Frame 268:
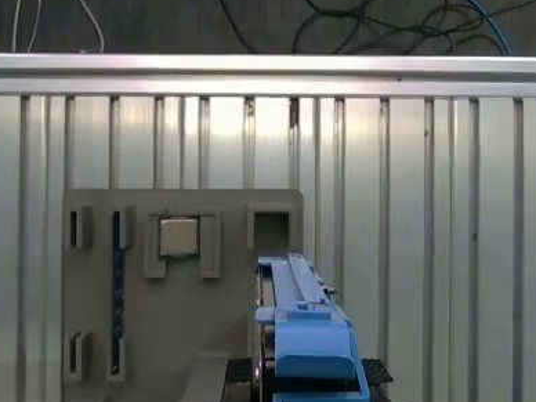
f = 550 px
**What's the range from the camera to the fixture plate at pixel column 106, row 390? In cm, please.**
48.2 cm

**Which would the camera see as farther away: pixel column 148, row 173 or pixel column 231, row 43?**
pixel column 231, row 43

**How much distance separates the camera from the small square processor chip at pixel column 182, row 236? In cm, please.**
46.9 cm

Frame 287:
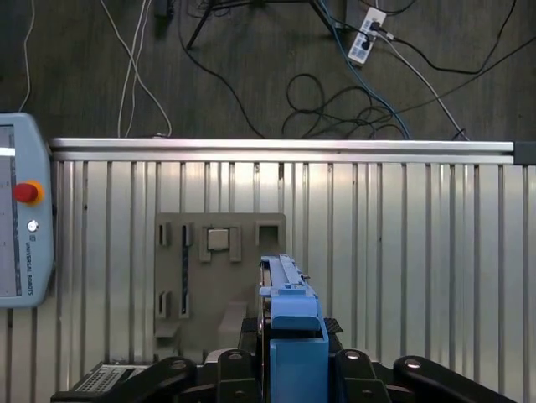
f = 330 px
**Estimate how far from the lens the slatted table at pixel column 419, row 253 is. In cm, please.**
53.7 cm

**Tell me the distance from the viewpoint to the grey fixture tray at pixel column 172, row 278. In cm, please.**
52.7 cm

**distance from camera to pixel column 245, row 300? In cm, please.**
52.7 cm

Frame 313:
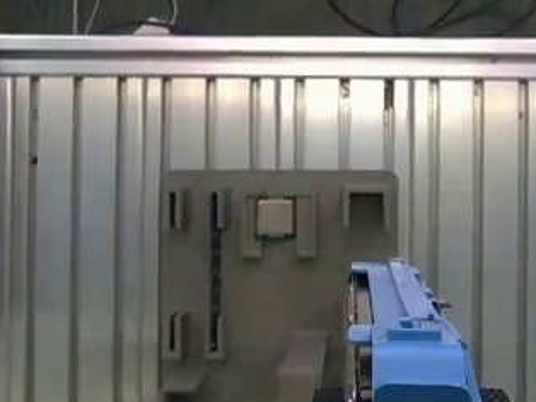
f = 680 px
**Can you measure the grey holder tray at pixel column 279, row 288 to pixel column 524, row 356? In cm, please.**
22.7 cm

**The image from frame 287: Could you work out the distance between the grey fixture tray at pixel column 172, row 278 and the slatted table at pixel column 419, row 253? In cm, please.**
39.9 cm

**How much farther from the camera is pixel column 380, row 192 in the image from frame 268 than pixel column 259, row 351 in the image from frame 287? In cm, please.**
36.2 cm

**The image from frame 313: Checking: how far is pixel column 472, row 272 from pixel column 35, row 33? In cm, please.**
122.7 cm

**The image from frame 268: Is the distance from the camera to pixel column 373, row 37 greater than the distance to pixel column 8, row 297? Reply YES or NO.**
YES

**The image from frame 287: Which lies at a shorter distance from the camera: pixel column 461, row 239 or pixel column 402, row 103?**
pixel column 461, row 239

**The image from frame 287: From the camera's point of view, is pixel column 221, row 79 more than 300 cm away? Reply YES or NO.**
NO

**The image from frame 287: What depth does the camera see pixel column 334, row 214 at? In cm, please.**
53.8 cm

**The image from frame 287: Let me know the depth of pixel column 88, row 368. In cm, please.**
53.1 cm

